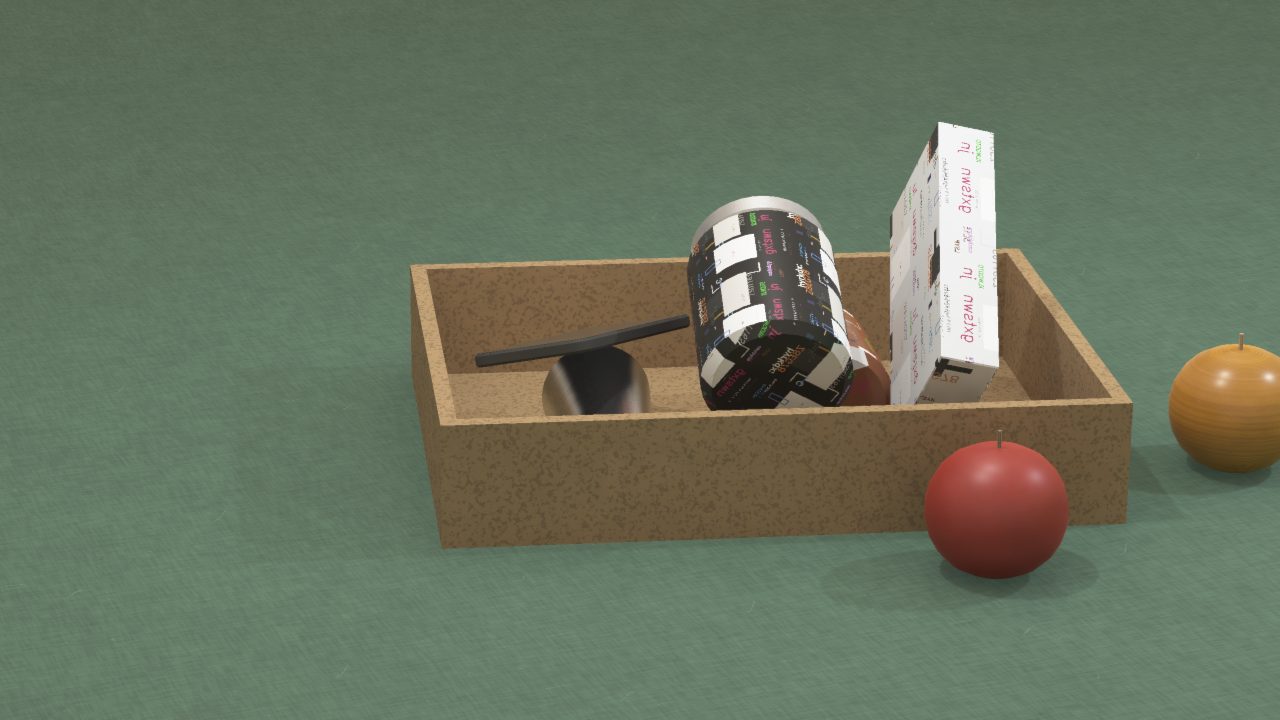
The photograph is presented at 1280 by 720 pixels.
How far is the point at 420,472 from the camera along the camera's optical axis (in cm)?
210.6

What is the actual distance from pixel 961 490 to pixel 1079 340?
0.229 metres

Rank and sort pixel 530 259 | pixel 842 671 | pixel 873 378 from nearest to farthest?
pixel 842 671 < pixel 873 378 < pixel 530 259

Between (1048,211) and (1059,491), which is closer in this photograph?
(1059,491)

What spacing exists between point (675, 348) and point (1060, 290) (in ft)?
1.070

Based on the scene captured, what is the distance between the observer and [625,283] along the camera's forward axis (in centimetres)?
226.0

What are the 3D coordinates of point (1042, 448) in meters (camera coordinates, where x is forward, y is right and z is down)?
(2.016, 0.233, 0.051)

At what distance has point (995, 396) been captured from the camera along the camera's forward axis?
7.333ft

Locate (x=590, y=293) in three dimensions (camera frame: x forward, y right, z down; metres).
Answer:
(2.259, -0.032, -0.043)

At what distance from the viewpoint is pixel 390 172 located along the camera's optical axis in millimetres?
2719

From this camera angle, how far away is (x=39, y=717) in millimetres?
1775

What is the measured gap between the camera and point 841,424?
6.550ft

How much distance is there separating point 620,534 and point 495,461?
86 mm

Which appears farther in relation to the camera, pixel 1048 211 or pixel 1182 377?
pixel 1048 211

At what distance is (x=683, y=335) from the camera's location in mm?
2277

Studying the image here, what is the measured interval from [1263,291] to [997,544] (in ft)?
1.990

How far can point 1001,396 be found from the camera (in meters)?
2.235
